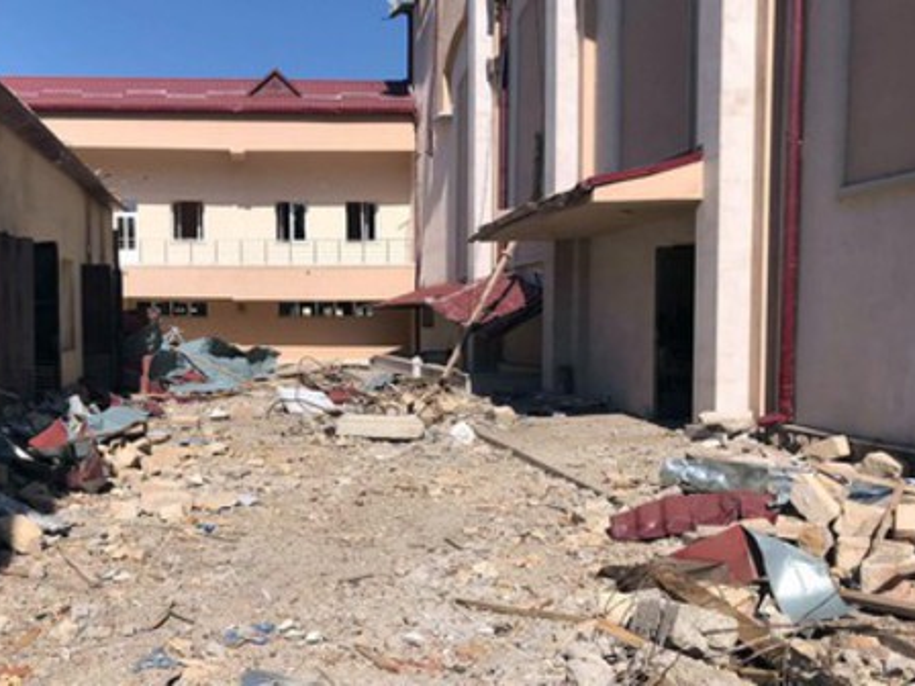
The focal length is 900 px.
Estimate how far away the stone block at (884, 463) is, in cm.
711.7
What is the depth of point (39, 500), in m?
7.52
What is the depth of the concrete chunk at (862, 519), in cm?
563.7
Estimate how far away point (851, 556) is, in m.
5.27
